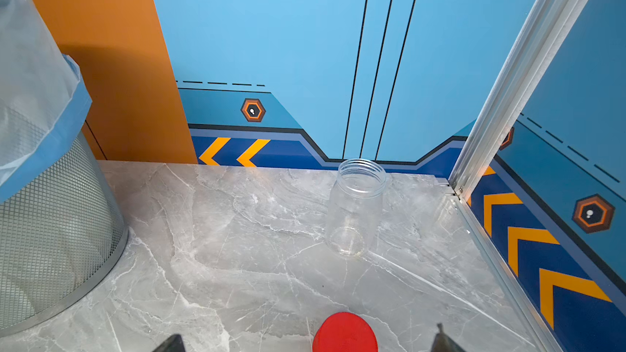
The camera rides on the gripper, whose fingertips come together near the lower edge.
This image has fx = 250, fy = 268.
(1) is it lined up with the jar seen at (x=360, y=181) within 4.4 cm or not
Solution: No
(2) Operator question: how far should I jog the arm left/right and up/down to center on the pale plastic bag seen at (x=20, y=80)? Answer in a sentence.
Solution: Centering the claw on the pale plastic bag means moving it 24.3 cm left and 8.4 cm up.
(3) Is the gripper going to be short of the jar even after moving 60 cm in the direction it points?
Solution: No
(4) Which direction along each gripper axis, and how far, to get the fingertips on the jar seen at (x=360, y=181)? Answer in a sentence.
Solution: In gripper coordinates, the offset from the fingertips to the jar seen at (x=360, y=181) is 6.4 cm right, 2.5 cm down and 23.0 cm forward.
